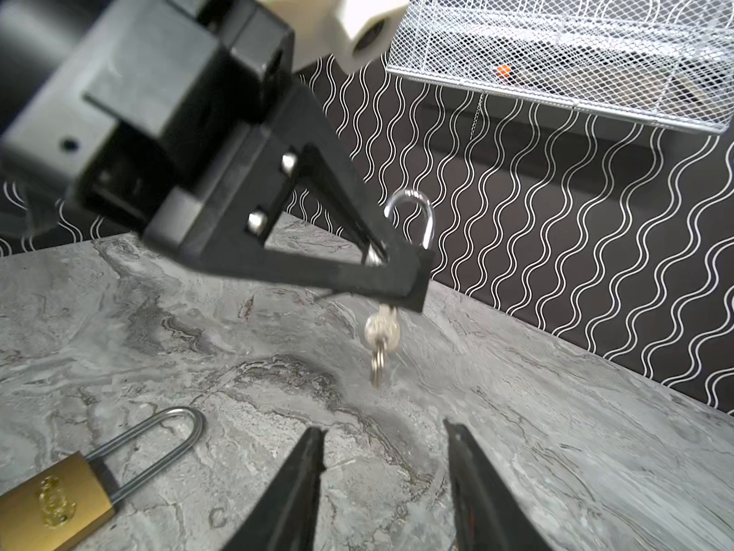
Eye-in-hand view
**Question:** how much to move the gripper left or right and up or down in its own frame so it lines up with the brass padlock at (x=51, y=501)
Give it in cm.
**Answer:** 21.3 cm to the left, 12.8 cm down.

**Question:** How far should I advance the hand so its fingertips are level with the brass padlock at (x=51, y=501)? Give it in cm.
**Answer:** 5.4 cm.

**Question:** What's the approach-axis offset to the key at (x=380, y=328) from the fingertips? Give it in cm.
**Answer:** 4.5 cm.

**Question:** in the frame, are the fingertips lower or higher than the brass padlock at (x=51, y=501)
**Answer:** Higher.

